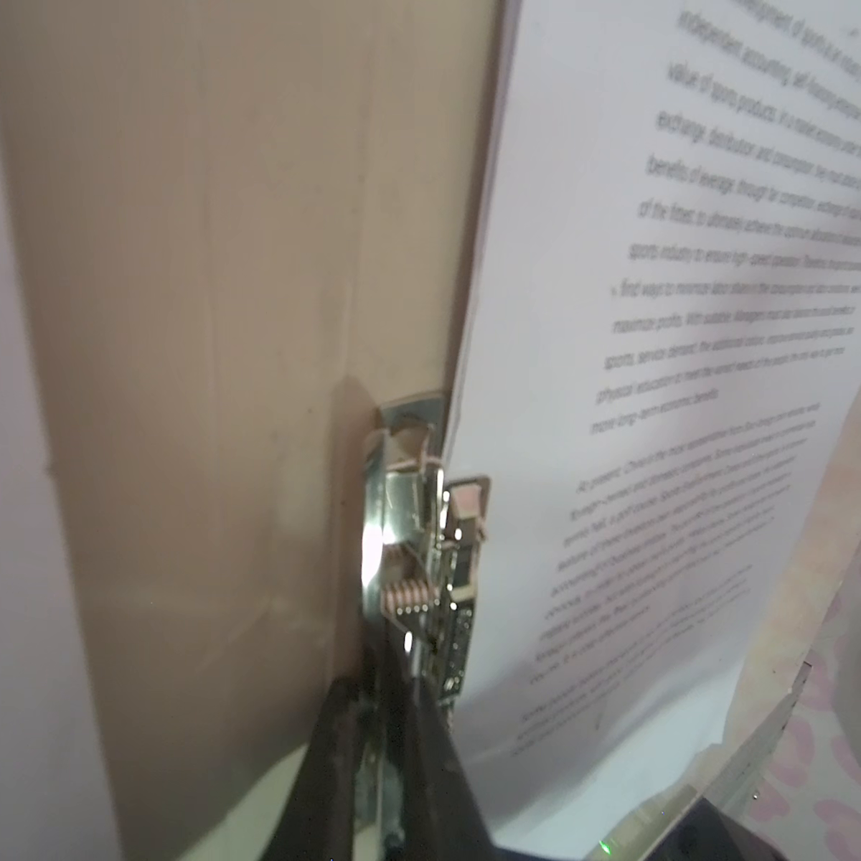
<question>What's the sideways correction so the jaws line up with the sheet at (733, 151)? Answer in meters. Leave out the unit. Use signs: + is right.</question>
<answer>0.072</answer>
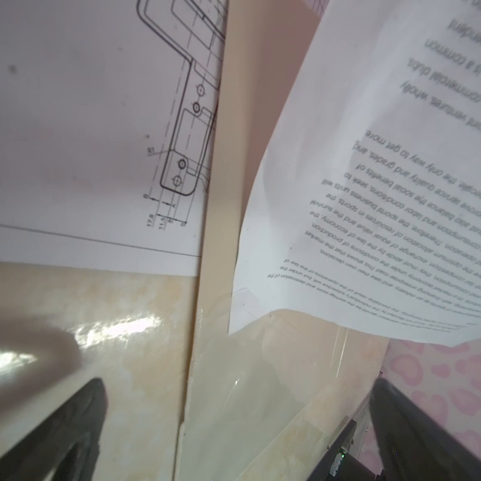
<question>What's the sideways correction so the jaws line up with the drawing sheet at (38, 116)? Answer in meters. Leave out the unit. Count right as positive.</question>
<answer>-0.054</answer>
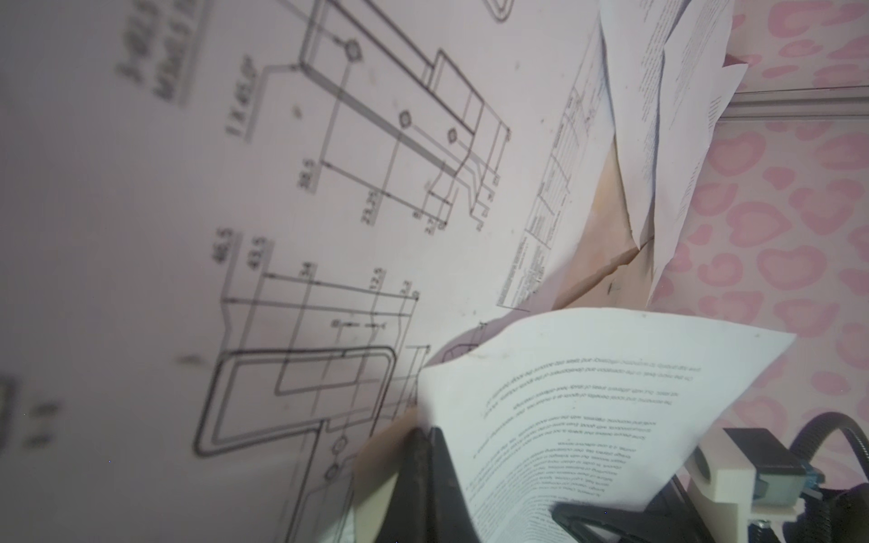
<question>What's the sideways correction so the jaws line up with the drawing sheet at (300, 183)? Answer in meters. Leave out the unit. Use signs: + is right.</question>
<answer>-0.020</answer>
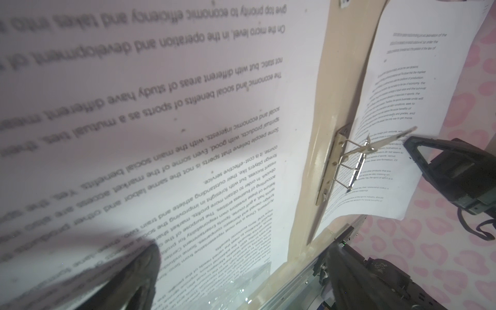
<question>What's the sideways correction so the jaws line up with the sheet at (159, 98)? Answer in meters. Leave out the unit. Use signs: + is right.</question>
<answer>-0.031</answer>
